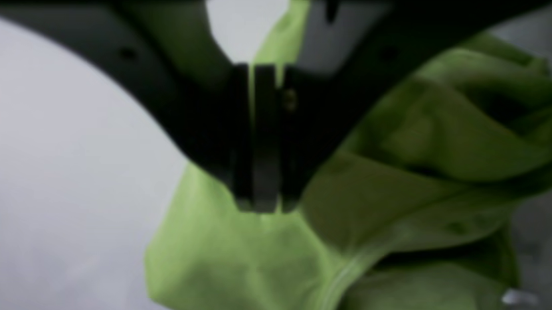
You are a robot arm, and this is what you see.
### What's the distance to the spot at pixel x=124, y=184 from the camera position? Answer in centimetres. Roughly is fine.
around 21 cm

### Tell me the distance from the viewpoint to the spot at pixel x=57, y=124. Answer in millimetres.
around 199 mm

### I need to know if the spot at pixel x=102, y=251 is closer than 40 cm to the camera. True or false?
true

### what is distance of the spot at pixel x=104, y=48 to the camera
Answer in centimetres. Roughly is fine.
around 5 cm

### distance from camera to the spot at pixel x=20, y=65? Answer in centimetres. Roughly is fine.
around 19 cm

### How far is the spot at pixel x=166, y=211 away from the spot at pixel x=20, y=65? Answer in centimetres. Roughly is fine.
around 11 cm

